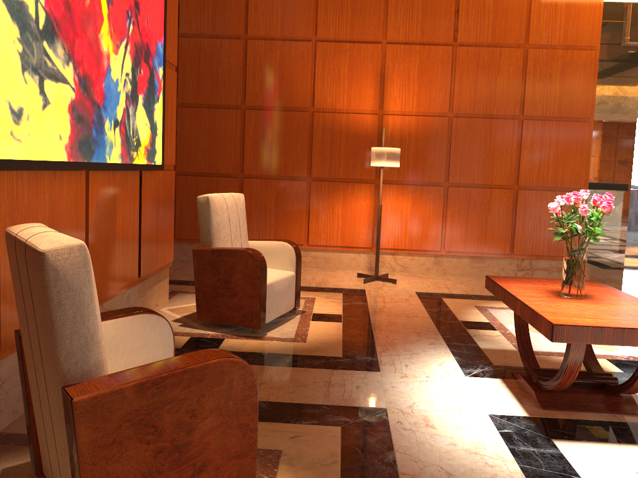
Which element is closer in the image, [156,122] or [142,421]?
[142,421]

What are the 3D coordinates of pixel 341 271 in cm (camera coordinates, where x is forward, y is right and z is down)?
(652, 27, 64)

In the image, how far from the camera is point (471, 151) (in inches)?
251

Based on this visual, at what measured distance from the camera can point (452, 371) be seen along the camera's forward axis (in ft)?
10.9

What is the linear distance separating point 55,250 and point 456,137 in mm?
5510

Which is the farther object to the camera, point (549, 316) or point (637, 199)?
point (637, 199)

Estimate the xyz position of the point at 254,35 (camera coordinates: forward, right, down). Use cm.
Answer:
(638, -74, -209)

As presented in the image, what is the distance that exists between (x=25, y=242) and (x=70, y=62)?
139 cm

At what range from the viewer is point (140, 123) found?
11.7 feet

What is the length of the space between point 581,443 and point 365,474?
1052 mm

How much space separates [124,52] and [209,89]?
3.22 m

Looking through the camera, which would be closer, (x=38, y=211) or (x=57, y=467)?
(x=57, y=467)

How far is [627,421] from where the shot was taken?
8.95 ft

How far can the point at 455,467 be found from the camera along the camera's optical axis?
2.23m

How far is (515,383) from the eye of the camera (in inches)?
125

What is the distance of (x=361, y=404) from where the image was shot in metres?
2.81

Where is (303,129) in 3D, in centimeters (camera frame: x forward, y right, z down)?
(643, -18, -102)

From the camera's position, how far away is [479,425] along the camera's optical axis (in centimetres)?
262

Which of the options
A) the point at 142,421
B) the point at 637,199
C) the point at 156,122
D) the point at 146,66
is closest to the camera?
the point at 142,421

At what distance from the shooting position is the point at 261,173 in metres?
6.50

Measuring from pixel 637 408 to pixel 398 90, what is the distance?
4323 mm

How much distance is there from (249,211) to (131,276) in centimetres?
290

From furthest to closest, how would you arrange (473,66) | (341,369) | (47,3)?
(473,66) → (341,369) → (47,3)
